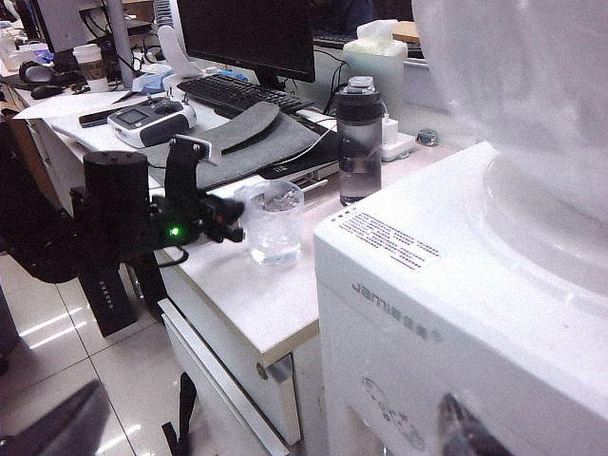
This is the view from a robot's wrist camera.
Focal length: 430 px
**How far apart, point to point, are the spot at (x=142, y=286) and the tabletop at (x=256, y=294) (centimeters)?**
115.1

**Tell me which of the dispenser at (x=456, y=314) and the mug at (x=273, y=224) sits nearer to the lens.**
dispenser

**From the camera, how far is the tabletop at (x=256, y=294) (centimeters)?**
55.8

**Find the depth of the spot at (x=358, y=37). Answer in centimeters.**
100.1

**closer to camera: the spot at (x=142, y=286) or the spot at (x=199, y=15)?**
spot at (x=199, y=15)

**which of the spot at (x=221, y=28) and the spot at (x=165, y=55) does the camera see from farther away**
spot at (x=165, y=55)

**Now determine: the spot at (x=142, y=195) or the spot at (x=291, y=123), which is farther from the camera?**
spot at (x=291, y=123)

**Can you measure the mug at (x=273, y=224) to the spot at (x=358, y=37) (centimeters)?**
62.1

